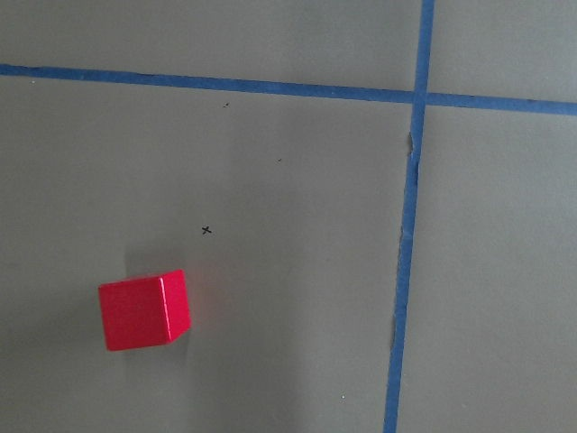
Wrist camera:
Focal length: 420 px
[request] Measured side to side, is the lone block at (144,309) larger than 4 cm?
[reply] yep
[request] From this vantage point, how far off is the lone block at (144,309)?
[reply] That's 30.1 cm.
